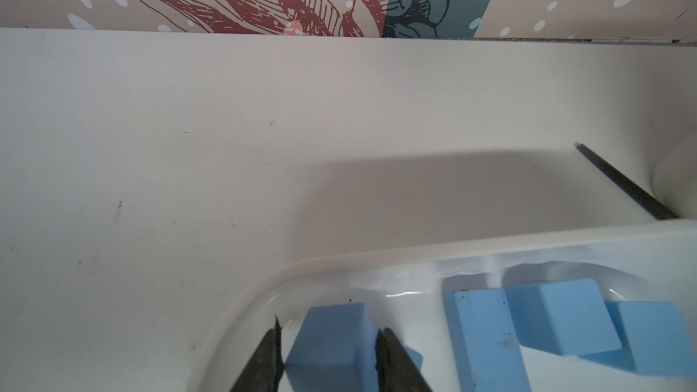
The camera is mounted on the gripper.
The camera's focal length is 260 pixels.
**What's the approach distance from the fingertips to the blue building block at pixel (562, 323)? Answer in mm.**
The blue building block at pixel (562, 323) is 22 millimeters ahead.

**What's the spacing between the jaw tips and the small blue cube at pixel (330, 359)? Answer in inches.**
About 0.6 inches.

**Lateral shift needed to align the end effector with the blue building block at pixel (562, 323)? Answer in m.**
Best guess: 0.113 meters right.

